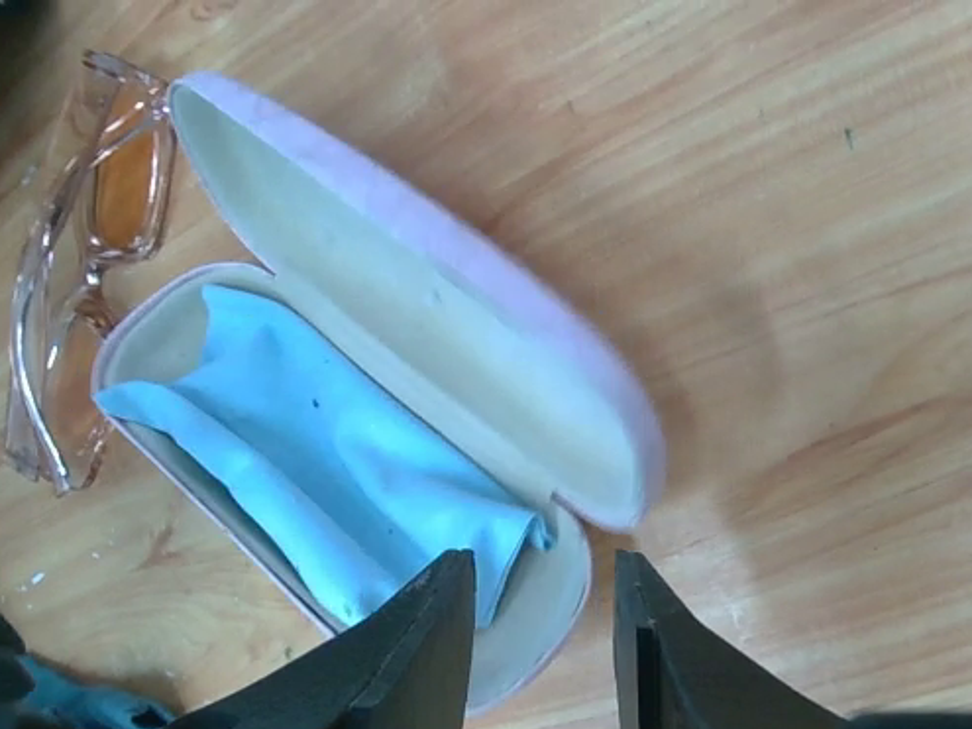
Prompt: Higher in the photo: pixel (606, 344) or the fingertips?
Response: pixel (606, 344)

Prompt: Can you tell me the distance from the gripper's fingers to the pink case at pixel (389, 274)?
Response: roughly 10.3 cm

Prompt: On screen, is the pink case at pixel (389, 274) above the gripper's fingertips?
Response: yes

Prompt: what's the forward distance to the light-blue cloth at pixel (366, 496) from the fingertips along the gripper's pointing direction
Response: roughly 5.6 cm

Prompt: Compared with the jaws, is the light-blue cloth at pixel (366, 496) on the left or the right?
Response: left

